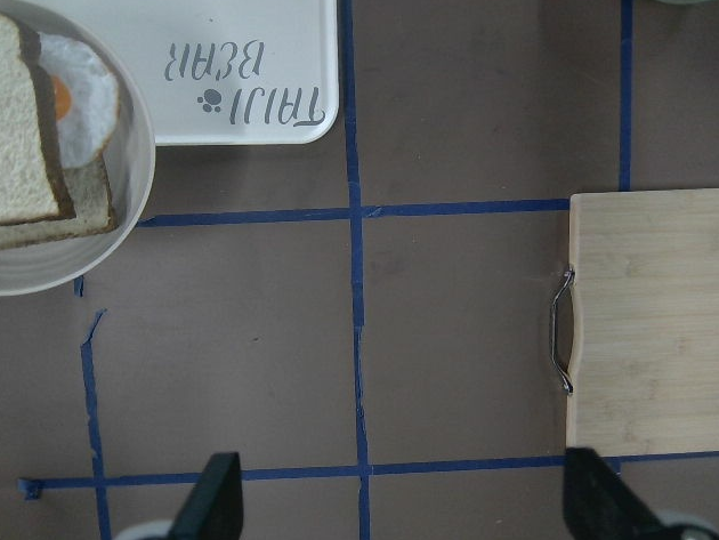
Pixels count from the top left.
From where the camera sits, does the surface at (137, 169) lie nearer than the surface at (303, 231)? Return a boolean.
true
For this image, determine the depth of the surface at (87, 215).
approx. 0.335 m
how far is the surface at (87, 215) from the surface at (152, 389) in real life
approx. 0.201 m
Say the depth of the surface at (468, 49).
approx. 0.447 m
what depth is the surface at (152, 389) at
approx. 0.476 m
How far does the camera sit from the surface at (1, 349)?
approx. 0.466 m
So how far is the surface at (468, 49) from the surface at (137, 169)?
approx. 0.283 m
